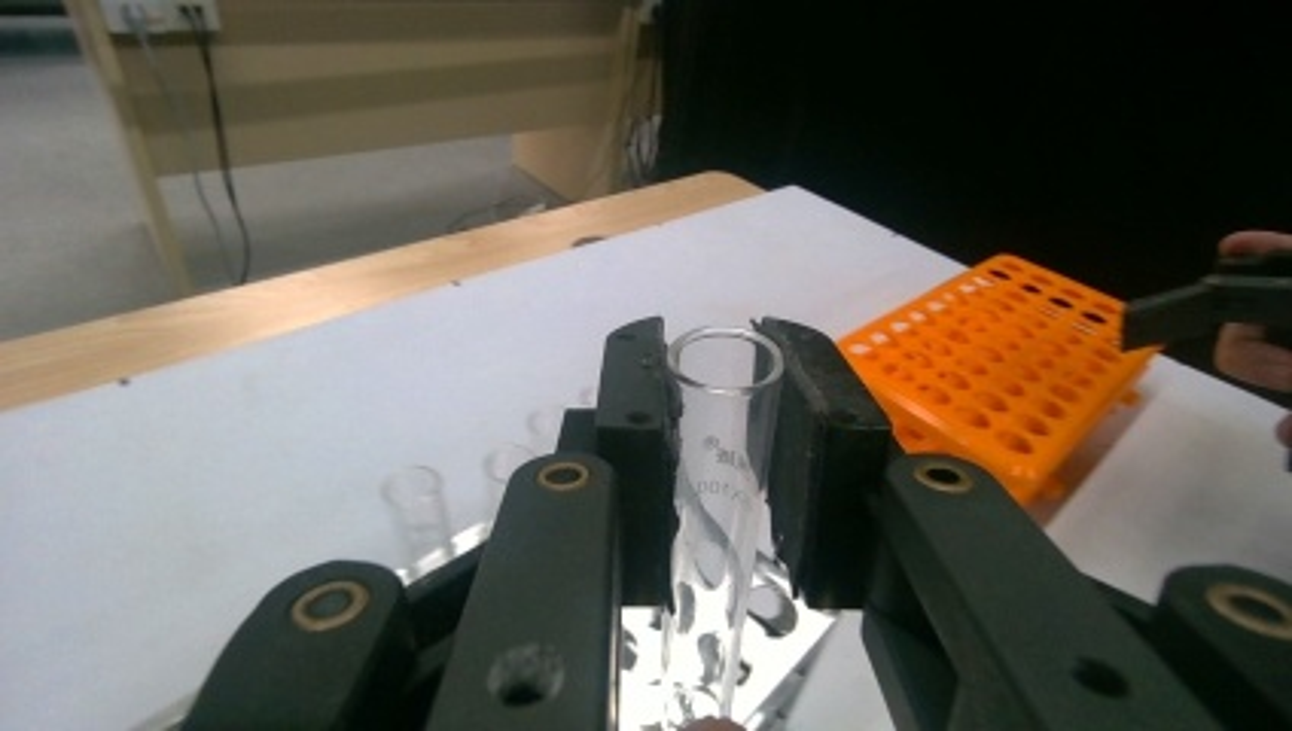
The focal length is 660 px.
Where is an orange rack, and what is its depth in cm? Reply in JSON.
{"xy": [994, 367], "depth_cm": 37.7}
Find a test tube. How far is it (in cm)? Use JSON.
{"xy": [723, 360], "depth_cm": 10.0}
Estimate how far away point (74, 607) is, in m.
0.252
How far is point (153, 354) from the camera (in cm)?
40.0
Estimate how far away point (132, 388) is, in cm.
35.0
